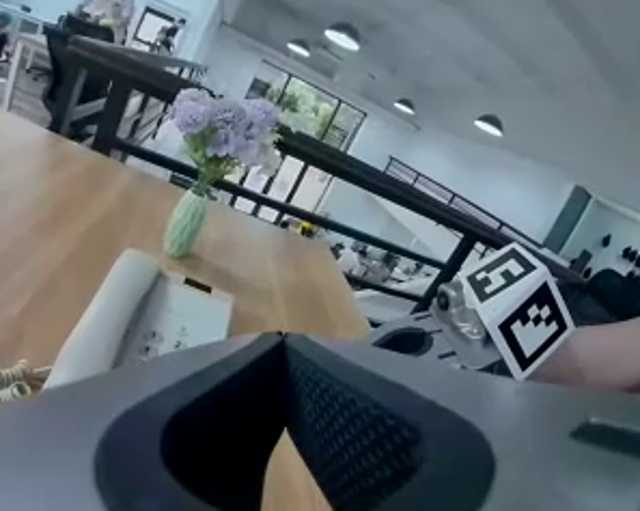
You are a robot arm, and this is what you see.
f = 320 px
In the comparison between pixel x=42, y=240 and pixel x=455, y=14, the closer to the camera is pixel x=42, y=240.
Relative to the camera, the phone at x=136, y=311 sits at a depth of 14 inches.
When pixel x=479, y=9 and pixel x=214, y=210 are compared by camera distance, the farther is pixel x=479, y=9.
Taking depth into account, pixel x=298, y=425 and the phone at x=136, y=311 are 12 inches apart.
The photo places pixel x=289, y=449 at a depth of 15 inches.
